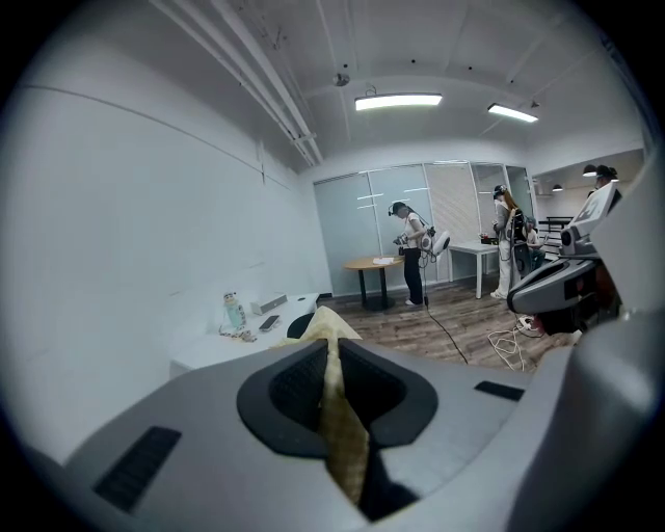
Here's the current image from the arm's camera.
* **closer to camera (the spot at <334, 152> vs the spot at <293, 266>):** the spot at <293, 266>
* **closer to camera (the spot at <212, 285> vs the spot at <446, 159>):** the spot at <212, 285>
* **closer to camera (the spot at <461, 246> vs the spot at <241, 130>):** the spot at <241, 130>
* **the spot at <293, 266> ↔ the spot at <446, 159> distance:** 11.6 feet
